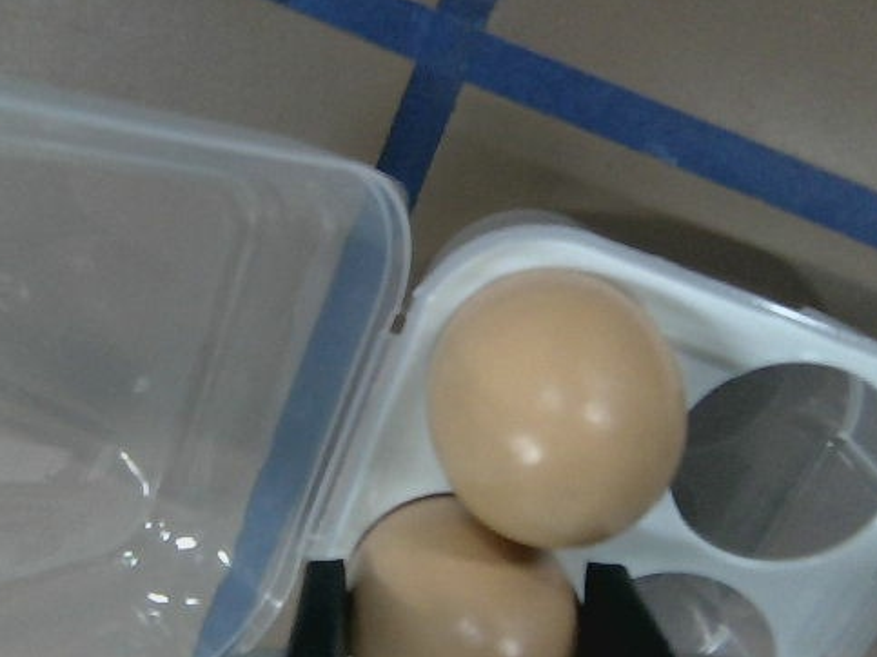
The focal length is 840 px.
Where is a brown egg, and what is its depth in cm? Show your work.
Pixel: (556, 394)
Opposite edges: (522, 272), (589, 542)
Apparent span = √((589 - 522)² + (542 - 272)²) = 278 px
Physical span ≈ 4.4 cm
Depth = focal length × physical span / apparent span = 840 × 4.4 / 278 = 13.3 cm
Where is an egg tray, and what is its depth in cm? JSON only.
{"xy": [738, 559], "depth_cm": 16.0}
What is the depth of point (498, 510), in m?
0.13
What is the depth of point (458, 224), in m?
0.17
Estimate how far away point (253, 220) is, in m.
0.18
